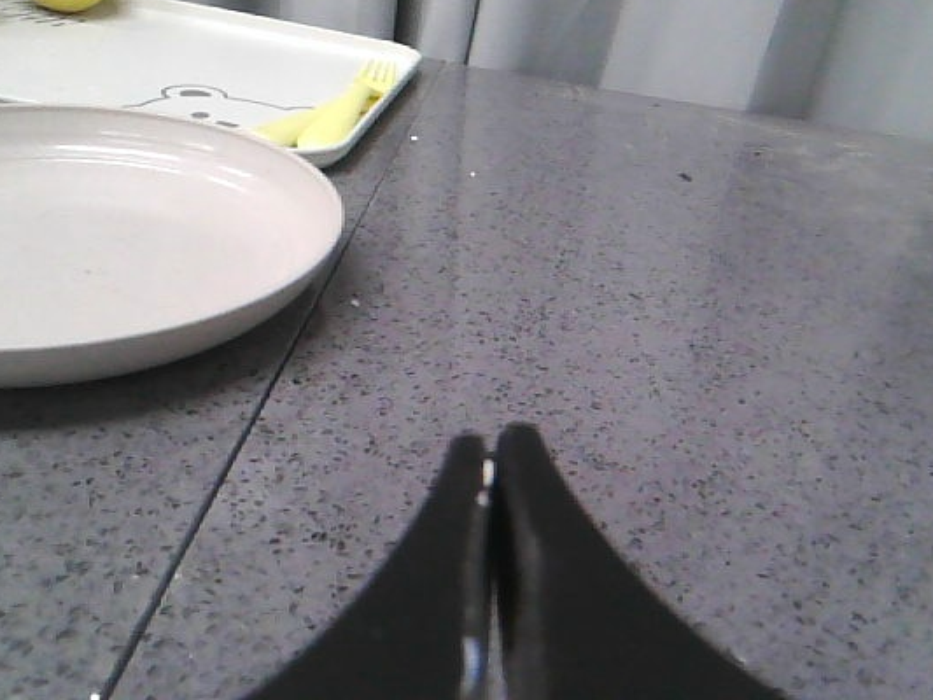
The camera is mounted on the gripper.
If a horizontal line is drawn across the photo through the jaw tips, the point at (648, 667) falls below it.
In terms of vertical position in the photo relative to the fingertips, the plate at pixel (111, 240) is further up.
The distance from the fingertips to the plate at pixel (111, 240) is 25.6 centimetres.
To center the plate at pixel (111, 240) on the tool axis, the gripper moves 14.3 centimetres left and 3.5 centimetres down.
